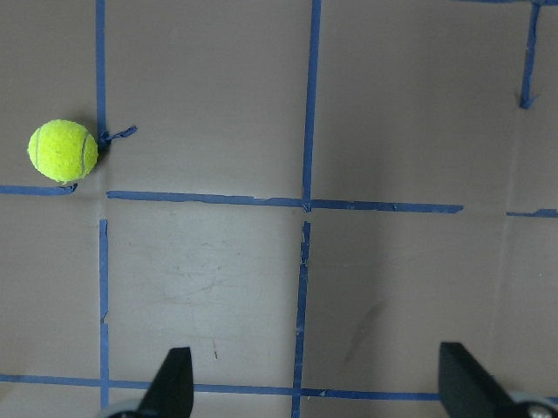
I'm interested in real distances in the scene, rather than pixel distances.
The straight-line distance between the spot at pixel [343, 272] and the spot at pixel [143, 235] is 243mm.
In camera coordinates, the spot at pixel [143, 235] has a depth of 480mm.
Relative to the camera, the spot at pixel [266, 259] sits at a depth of 484mm.
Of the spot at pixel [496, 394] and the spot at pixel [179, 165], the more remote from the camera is the spot at pixel [179, 165].
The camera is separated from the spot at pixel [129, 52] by 452mm.
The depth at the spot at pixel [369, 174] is 471mm.
